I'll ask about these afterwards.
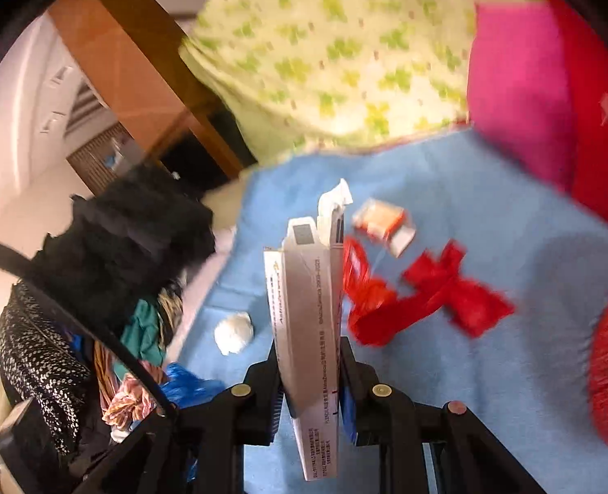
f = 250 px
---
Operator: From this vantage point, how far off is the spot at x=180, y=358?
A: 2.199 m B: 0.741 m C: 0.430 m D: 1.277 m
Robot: C
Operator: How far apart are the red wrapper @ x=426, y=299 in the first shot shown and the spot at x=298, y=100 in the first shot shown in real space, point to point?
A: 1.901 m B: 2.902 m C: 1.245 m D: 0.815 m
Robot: D
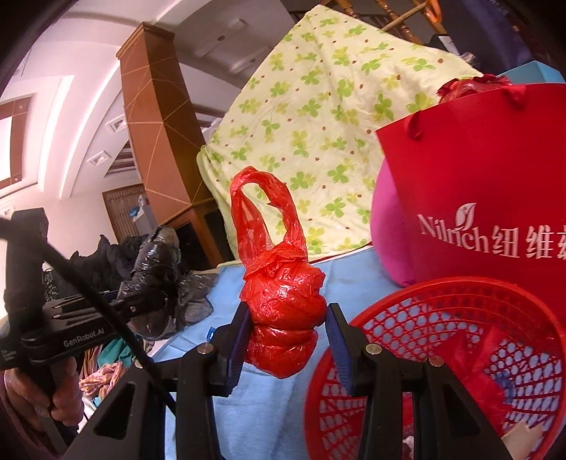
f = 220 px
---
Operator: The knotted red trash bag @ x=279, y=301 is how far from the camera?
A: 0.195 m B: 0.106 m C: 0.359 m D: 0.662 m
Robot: B
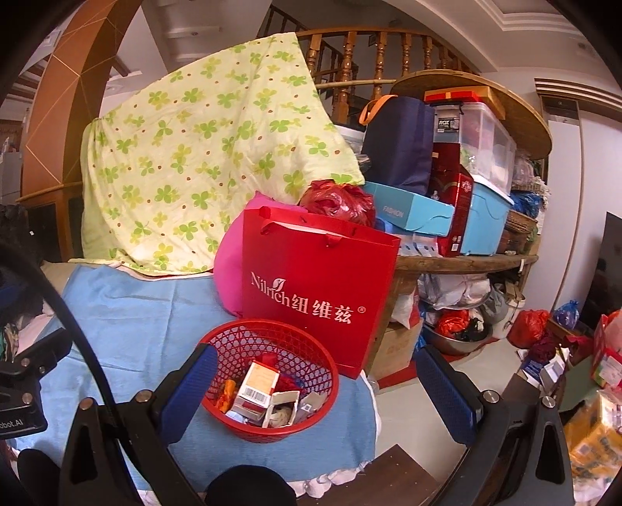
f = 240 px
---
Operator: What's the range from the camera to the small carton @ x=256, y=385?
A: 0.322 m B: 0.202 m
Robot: A
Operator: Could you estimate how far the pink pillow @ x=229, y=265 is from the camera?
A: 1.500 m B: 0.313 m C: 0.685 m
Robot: C
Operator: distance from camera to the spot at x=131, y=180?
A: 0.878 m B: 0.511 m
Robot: A
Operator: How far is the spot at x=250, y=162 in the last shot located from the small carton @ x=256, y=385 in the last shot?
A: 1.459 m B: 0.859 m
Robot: B
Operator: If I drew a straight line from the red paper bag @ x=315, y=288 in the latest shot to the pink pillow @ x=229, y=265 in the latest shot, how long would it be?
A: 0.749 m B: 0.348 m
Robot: B
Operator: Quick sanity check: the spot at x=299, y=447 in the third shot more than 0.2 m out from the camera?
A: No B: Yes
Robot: B
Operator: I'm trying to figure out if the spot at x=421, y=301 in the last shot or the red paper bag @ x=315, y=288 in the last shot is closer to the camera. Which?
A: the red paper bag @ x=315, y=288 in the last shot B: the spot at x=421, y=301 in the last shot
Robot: A
